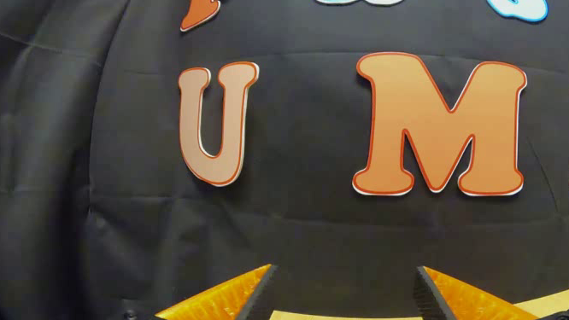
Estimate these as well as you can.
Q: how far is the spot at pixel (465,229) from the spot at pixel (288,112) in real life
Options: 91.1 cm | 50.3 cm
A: 50.3 cm
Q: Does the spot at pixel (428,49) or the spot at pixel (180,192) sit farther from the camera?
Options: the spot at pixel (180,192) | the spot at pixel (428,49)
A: the spot at pixel (180,192)
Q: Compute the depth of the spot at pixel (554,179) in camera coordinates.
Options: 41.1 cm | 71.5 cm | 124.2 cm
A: 41.1 cm
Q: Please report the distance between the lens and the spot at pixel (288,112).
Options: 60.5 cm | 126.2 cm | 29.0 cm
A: 60.5 cm
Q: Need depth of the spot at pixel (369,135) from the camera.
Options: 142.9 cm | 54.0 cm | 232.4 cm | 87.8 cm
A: 54.0 cm
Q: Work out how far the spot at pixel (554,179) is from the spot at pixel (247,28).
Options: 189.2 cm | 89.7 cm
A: 89.7 cm
